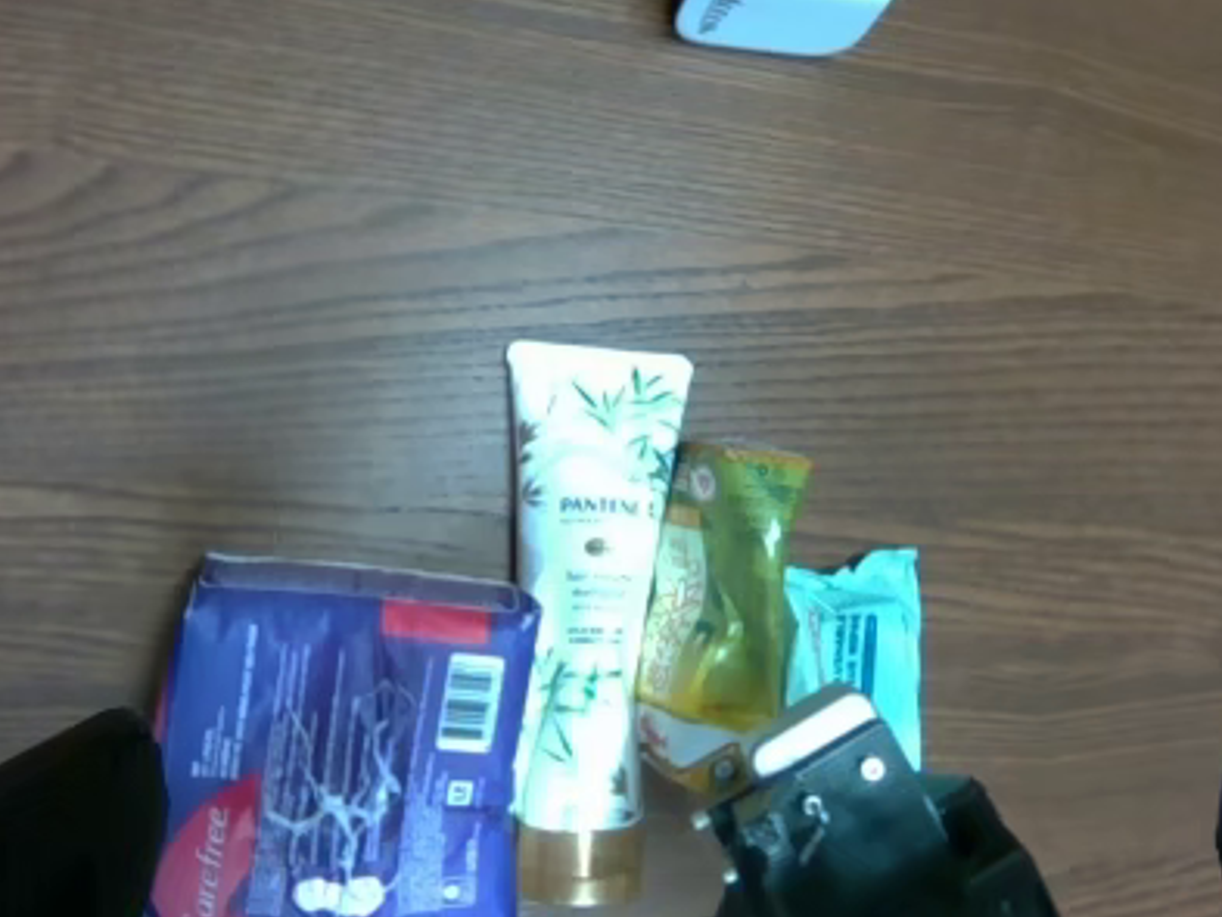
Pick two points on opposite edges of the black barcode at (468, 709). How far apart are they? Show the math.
Actual size: about 3.3 cm
Edge pixels: (462, 751), (478, 656)
Size in the image = sqrt((478 - 462)^2 + (751 - 656)^2) = 96 px
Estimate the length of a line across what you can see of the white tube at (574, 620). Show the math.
Actual size: about 21.2 cm
Edge pixels: (548, 899), (601, 348)
Size in the image = sqrt((601 - 548)^2 + (899 - 348)^2) = 554 px
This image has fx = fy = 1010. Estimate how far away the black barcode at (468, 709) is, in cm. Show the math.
Distance = focal length * actual size / size in the image = 1010 * 3.3 / 96 = 34.7 cm
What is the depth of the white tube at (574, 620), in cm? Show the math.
Distance = focal length * actual size / size in the image = 1010 * 21.2 / 554 = 38.6 cm
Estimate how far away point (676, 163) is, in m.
0.448
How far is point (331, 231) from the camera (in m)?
0.401
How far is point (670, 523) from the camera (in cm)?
40.3
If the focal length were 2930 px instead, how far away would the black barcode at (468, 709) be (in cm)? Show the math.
Distance = focal length * actual size / size in the image = 2930 * 3.3 / 96 = 100.7 cm
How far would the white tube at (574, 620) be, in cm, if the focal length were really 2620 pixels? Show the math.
Distance = focal length * actual size / size in the image = 2620 * 21.2 / 554 = 100.3 cm
